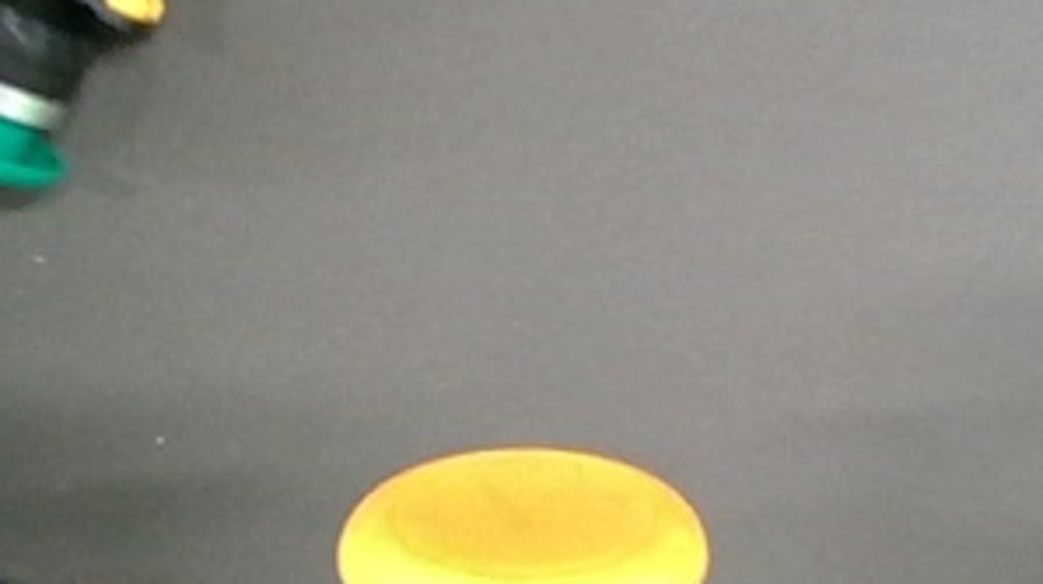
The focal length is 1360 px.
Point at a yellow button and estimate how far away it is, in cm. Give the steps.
Position in the image: (498, 554)
Endpoints: (341, 550), (705, 550)
Apparent size = 705 - 341 = 364 px
Actual size: about 3.8 cm
Distance from the camera = focal length * actual size / apparent size = 1360 * 3.8 / 364 = 14.2 cm
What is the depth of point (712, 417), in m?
0.288
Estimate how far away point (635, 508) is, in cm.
14.7
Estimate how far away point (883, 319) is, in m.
0.284
